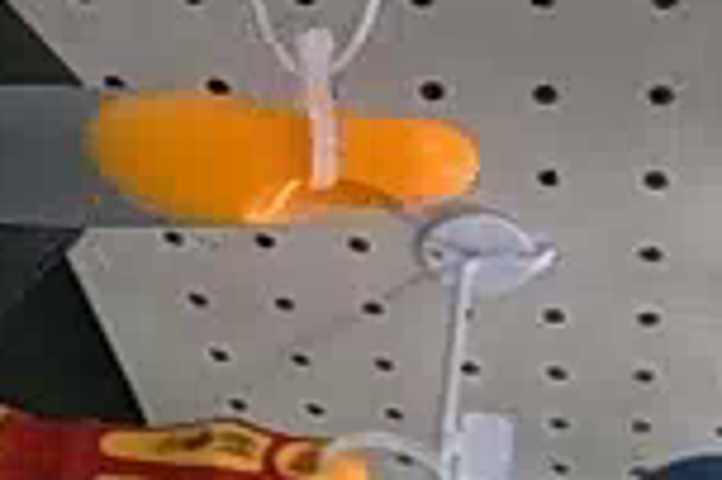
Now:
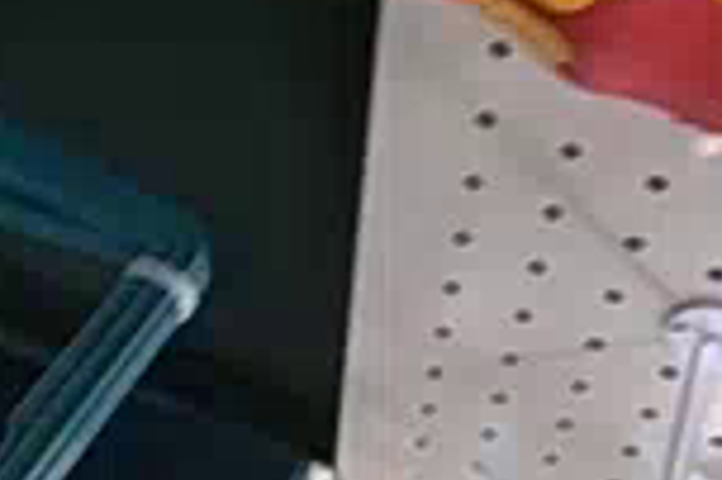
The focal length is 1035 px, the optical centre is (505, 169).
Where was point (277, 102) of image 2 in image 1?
hidden
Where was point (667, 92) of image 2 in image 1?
out of view
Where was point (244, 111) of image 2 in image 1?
hidden
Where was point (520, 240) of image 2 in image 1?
out of view
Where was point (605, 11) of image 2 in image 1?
out of view
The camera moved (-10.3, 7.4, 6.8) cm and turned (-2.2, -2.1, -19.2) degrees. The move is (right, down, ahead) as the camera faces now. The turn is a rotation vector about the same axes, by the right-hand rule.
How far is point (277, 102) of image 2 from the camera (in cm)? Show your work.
Match in image 1: hidden, so can't triangulate
Depth by eye: about 39.1 cm
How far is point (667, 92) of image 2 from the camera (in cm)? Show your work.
Match in image 1: out of view, so can't triangulate
Depth by eye: about 18.9 cm
